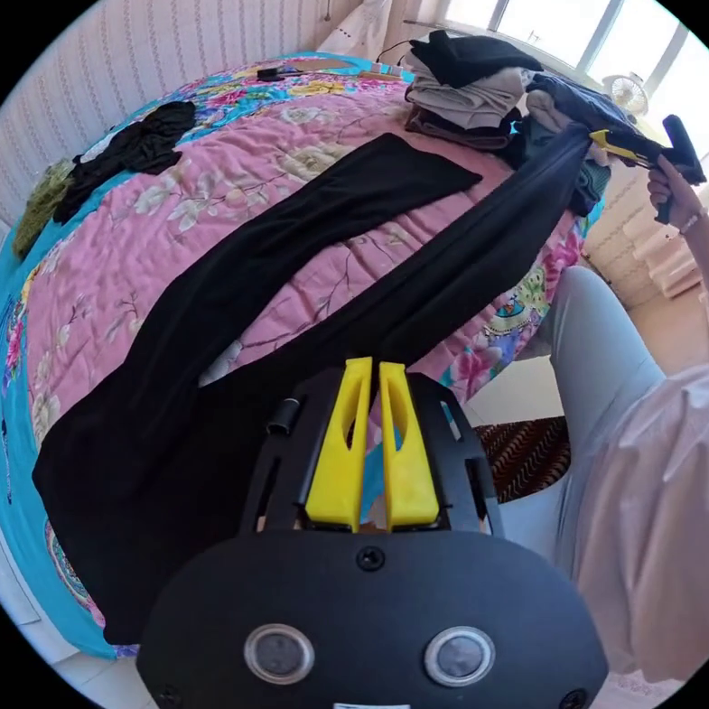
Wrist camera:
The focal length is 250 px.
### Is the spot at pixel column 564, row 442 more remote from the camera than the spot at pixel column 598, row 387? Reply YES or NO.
YES.

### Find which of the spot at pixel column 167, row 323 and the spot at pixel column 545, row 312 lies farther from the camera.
The spot at pixel column 545, row 312.

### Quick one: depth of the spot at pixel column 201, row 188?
42.4 centimetres.

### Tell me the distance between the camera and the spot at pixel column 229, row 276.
34.1 centimetres.

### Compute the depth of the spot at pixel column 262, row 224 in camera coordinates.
37.7 centimetres.

